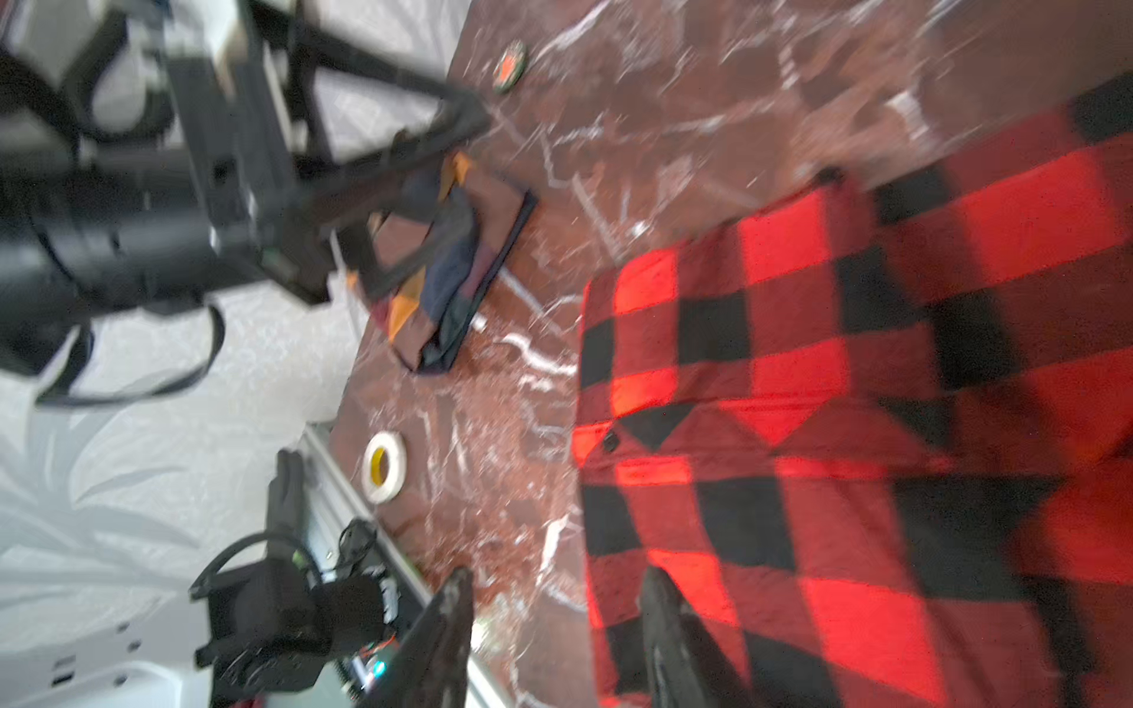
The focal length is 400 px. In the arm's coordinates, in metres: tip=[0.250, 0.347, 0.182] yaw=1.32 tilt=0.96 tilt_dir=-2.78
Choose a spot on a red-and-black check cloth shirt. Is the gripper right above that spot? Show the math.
Red-and-black check cloth shirt: pixel (855, 387)
Spot straight below the gripper: (722, 526)
Offset right in the image ≈ 0.063 m
Offset up in the image ≈ 0.056 m
Image right, in the arm's axes = (cos(yaw), sin(yaw)) = (cos(1.32), sin(1.32)) = (0.248, 0.969)
Image up, in the arm's axes = (-sin(yaw), cos(yaw)) = (-0.969, 0.248)
Move = offset right × image right + offset up × image up = 0.063 × (0.248, 0.969) + 0.056 × (-0.969, 0.248) = (-0.039, 0.075) m
New position = tip + move = (0.250, 0.347) + (-0.039, 0.075) = (0.211, 0.422) m
Length of the move = √((-0.039)² + 0.075²) = 0.085 m
Lined up (within 0.02 m)? 0.085 ≥ 0.02, so no
